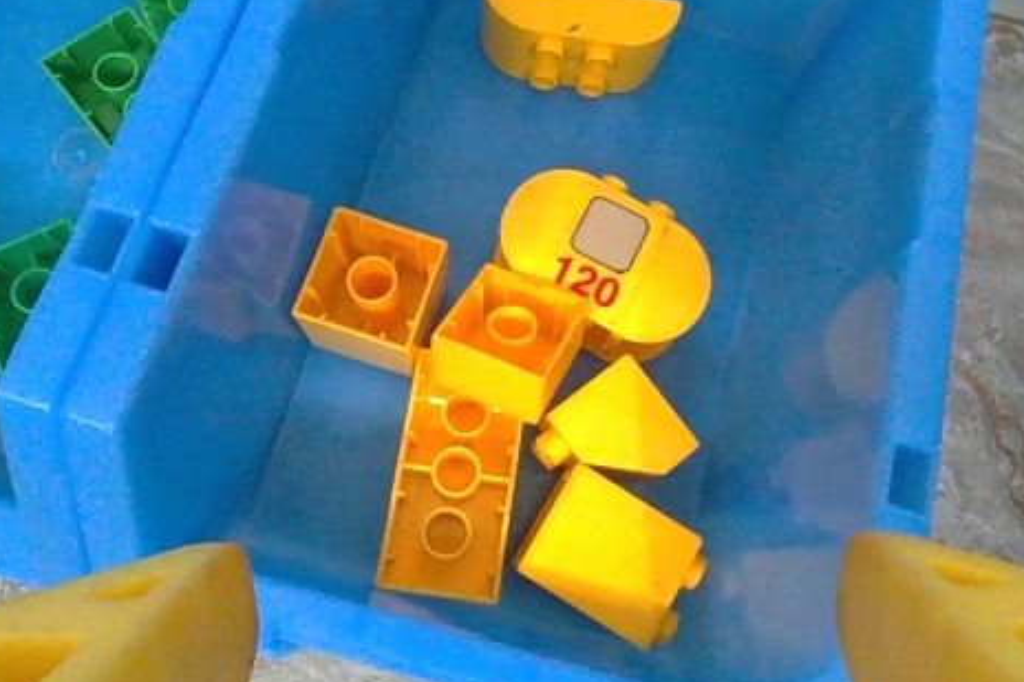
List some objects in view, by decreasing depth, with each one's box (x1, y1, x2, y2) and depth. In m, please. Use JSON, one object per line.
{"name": "green toy block", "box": [42, 9, 157, 143], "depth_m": 0.259}
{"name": "yellow toy block", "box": [499, 170, 713, 360], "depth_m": 0.242}
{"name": "yellow toy block", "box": [294, 207, 448, 373], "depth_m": 0.236}
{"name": "yellow toy block", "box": [377, 353, 521, 603], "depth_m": 0.232}
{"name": "yellow toy block", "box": [532, 355, 697, 475], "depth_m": 0.230}
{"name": "yellow toy block", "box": [433, 265, 587, 422], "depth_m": 0.223}
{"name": "yellow toy block", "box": [516, 463, 706, 649], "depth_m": 0.219}

